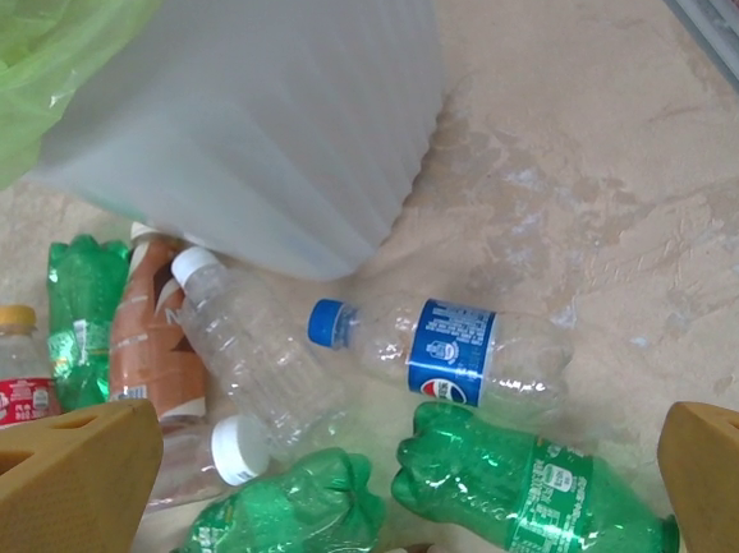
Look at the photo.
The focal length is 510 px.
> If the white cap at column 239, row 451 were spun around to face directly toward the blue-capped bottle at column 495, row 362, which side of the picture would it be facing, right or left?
right
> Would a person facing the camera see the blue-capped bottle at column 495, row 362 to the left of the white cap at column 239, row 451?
yes
